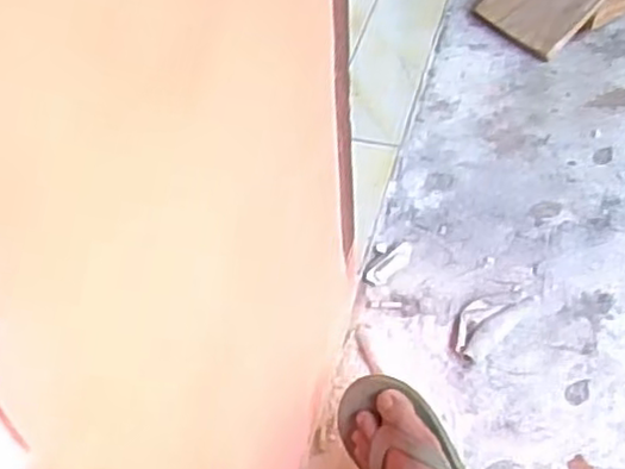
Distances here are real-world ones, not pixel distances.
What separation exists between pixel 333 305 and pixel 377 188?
28.4cm

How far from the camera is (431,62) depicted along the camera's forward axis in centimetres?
135.3

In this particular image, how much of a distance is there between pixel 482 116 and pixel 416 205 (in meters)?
0.216

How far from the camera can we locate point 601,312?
101.3 cm

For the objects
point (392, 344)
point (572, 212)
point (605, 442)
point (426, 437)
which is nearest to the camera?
point (426, 437)

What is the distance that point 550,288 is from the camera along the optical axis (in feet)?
3.411

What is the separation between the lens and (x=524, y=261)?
3.509 ft

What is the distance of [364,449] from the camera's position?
83.5cm

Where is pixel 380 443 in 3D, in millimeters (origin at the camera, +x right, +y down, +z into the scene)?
(67, 209, 821)

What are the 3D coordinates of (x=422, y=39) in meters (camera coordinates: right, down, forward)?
(0.182, -0.324, 1.417)

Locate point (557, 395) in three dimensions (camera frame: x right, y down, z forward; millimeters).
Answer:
(277, 183, 943)

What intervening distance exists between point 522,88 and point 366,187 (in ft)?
1.073

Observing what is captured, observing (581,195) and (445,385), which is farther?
(581,195)

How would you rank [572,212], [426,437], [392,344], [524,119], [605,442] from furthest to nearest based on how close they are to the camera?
[524,119] → [572,212] → [392,344] → [605,442] → [426,437]

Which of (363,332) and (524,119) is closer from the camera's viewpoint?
(363,332)

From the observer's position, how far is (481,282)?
1046mm

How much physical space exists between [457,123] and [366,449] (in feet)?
1.954

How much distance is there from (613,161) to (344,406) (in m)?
0.577

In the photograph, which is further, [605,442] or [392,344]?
[392,344]

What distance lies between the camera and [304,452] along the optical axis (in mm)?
879

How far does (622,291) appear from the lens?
1.029m

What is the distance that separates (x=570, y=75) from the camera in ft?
4.279

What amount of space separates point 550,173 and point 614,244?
0.479 ft
